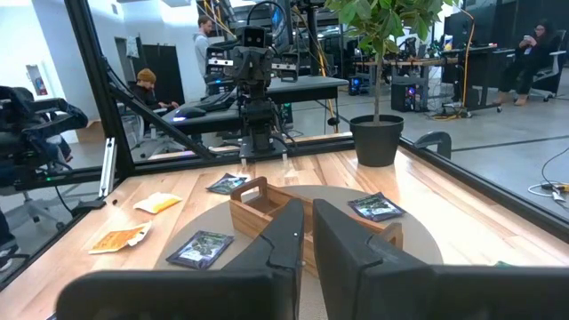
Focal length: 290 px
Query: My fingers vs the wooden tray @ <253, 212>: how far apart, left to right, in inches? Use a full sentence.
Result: The lateral move that lines the hand up with the wooden tray @ <253, 212> is 2.0 in left.
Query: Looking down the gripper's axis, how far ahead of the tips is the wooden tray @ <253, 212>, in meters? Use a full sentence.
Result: For the fingertips to be even with the wooden tray @ <253, 212>, the arm must advance 0.263 m.
